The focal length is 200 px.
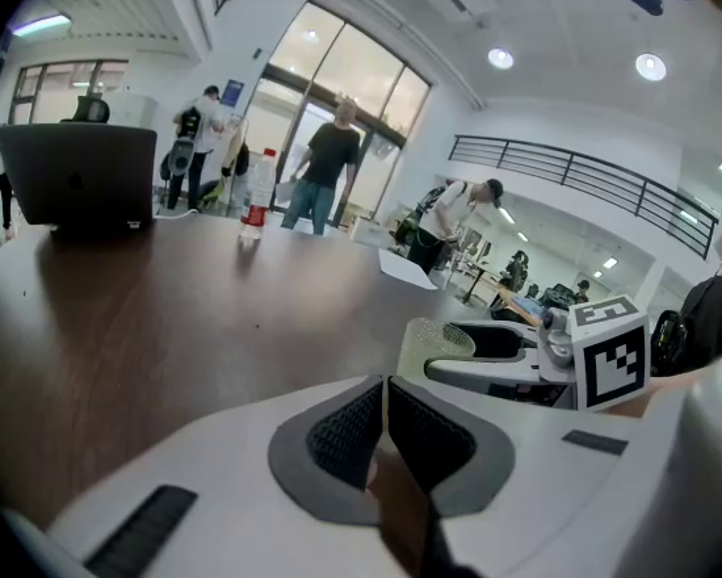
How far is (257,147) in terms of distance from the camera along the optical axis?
287.4 centimetres

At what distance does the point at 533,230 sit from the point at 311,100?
567.8 cm

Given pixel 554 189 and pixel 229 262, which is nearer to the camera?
pixel 229 262

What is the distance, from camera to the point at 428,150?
3.856 metres

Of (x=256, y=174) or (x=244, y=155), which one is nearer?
(x=256, y=174)

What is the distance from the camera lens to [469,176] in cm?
368.7

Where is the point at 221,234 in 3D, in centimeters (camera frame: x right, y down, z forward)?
(-33.1, -12.3, 41.3)

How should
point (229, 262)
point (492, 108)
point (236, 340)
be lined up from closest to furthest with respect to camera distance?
point (236, 340), point (229, 262), point (492, 108)

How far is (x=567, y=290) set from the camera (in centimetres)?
203.4

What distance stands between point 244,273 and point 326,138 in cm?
205.7

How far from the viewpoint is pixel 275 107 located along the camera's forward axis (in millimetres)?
2590

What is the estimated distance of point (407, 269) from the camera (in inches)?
29.23

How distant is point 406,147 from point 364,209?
1732mm

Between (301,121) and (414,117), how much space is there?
8.370ft

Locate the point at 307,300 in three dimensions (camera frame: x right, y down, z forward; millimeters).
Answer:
(-91, 19, 336)

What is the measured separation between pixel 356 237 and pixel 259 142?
255.9cm

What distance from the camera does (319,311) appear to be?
321 millimetres

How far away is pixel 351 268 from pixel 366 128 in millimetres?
4385

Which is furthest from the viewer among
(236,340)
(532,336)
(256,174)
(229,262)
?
(256,174)

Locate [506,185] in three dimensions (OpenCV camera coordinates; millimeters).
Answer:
(2880, -2075, 3064)

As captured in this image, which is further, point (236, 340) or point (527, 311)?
point (527, 311)

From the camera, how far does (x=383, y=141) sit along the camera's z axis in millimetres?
3706

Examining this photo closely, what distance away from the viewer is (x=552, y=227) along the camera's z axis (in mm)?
3262
